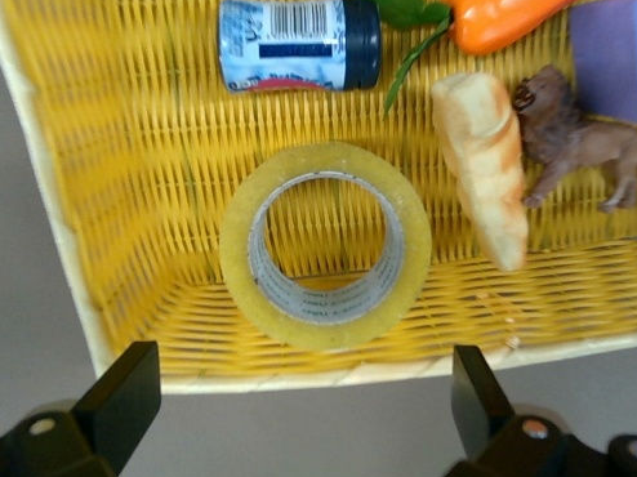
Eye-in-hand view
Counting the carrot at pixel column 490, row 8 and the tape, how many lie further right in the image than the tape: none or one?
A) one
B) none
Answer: A) one
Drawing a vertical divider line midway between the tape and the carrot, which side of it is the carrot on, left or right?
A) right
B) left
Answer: A) right
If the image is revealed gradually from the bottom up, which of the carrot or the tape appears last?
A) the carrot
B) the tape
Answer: A) the carrot
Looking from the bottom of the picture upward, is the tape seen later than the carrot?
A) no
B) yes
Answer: A) no
